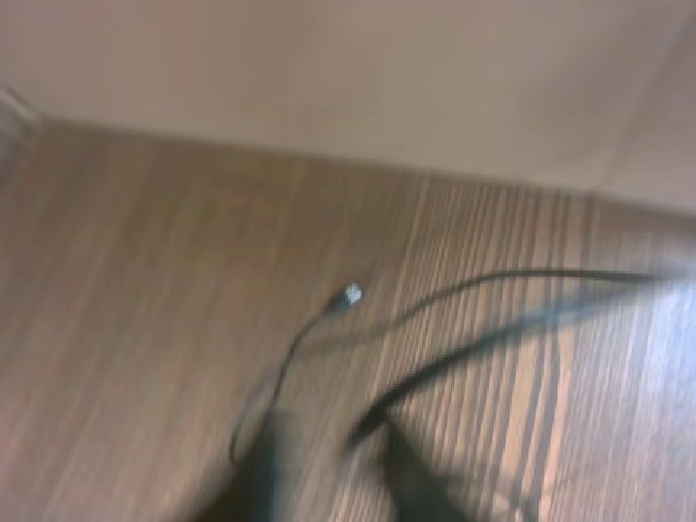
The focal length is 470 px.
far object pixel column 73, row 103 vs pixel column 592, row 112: Pixel column 73, row 103
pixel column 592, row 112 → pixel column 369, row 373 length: 255 mm
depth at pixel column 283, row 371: 414 mm
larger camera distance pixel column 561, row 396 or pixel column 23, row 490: Pixel column 23, row 490
